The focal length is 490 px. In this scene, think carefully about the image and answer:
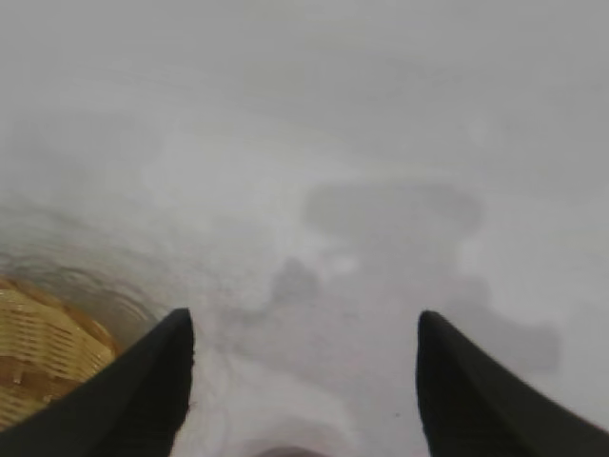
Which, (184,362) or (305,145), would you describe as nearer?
(184,362)

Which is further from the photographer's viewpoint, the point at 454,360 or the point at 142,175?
the point at 142,175

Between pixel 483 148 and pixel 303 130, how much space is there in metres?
0.100

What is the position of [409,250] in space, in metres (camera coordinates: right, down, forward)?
(0.055, 0.018, 0.262)

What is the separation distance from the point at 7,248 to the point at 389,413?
249 mm

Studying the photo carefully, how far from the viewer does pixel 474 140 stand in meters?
0.263

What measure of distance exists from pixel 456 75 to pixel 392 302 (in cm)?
12.9

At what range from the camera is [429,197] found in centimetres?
26.4

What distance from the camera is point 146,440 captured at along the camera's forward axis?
90mm

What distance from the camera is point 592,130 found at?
253mm

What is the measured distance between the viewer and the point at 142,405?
3.45 inches

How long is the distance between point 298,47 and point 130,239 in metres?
0.151

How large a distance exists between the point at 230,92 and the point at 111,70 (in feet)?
0.265

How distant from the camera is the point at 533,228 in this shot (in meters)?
0.252

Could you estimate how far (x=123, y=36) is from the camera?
0.311 metres

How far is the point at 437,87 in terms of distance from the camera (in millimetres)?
270

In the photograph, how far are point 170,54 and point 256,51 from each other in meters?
0.055

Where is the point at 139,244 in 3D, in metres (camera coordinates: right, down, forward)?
(-0.100, 0.015, 0.291)

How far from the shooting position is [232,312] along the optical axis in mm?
276

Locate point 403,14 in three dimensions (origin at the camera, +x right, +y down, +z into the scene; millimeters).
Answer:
(55, -116, 279)

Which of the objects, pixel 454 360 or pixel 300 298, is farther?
pixel 300 298
